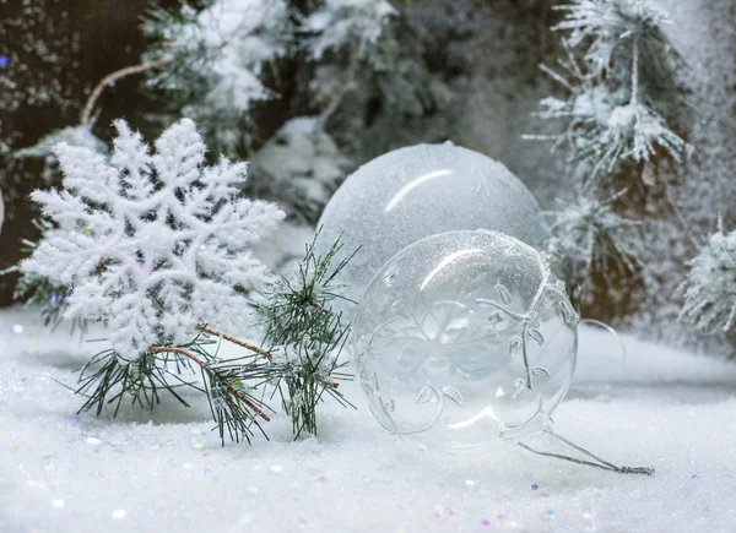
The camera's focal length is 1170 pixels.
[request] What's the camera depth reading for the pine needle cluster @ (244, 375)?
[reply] 17.7 inches
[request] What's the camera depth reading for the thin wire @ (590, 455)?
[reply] 17.2 inches
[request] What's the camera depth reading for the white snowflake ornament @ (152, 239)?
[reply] 17.6 inches
